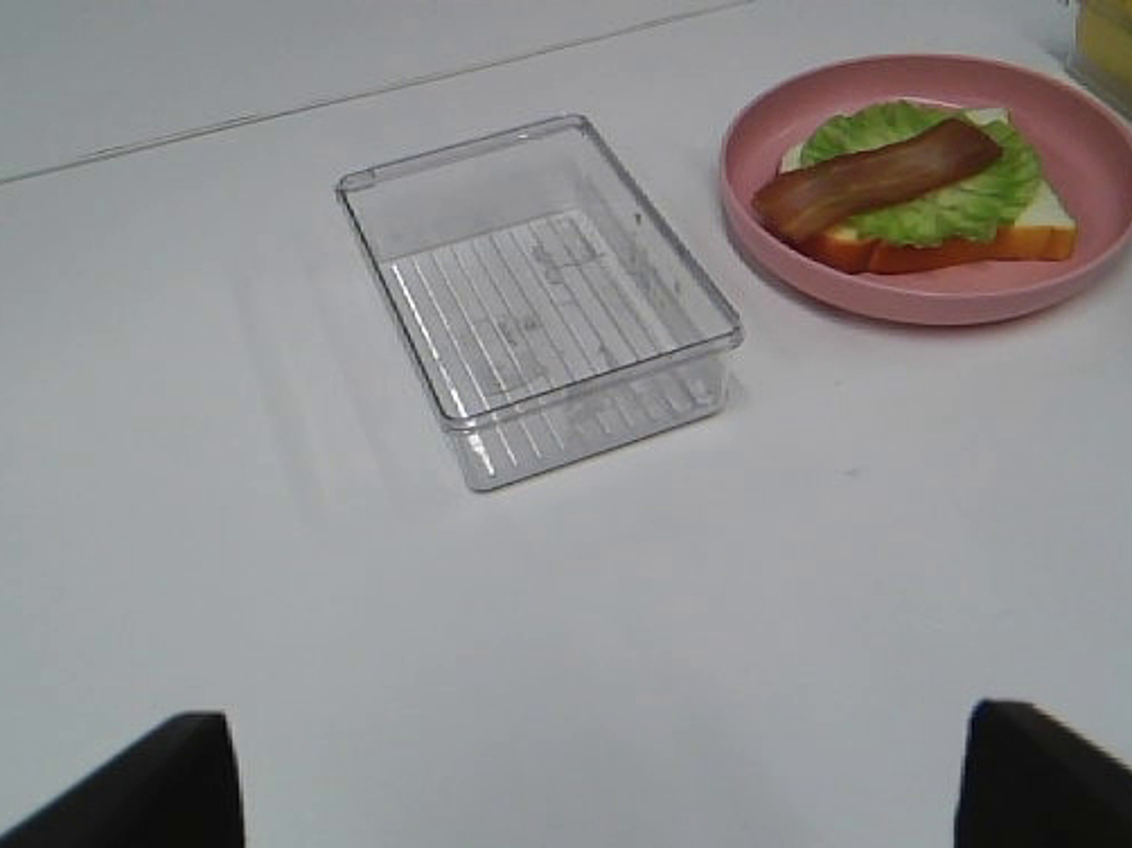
Width-wise, the sandwich at (903, 186) comes in at 0.141 metres.
